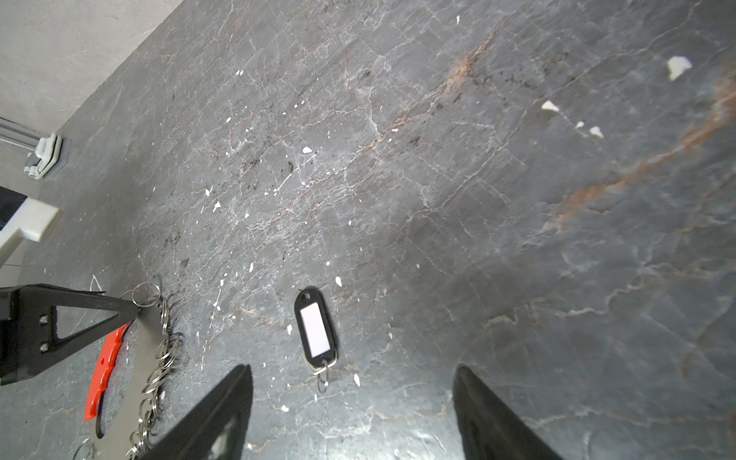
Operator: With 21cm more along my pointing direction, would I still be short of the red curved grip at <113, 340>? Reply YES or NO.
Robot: NO
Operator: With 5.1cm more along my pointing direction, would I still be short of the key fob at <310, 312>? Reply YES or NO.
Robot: YES
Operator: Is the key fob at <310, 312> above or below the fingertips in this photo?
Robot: Above
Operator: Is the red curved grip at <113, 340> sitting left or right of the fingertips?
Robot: Left
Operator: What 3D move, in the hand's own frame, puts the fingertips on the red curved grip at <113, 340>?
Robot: 26.6cm to the left, 13.9cm down, 13.7cm forward
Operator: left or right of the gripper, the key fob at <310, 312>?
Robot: Left
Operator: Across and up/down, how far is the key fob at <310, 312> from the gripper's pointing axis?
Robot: 3.1cm to the left, 3.7cm down
